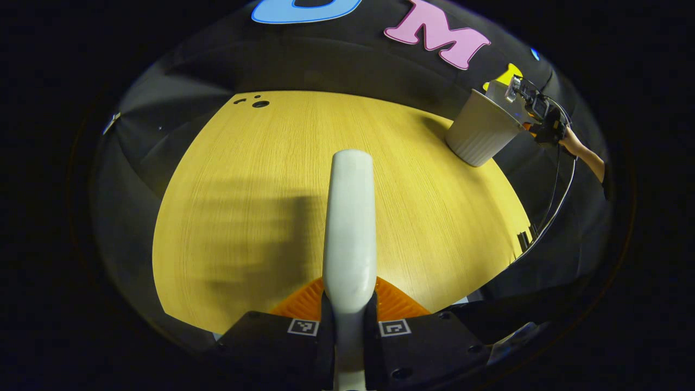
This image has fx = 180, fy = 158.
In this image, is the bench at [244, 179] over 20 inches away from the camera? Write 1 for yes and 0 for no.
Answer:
0
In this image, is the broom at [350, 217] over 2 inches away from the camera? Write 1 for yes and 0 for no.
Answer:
1
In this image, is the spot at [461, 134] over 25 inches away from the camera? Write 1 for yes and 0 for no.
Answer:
0
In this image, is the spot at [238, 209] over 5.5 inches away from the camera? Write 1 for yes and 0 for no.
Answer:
1
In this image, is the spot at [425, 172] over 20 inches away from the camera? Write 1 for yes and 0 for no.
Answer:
0
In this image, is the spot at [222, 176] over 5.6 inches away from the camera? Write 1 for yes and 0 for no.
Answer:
1
